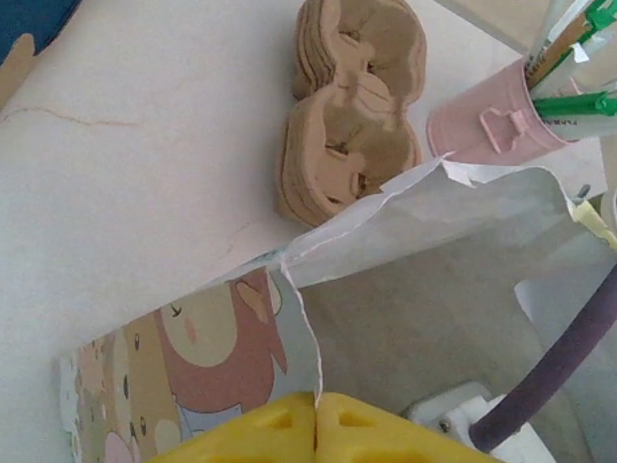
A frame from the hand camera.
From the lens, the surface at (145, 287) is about 336 mm away.
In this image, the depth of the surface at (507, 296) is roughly 184 mm.
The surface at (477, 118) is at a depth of 480 mm.
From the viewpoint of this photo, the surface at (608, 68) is 770 mm away.
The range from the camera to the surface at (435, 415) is 155 mm.
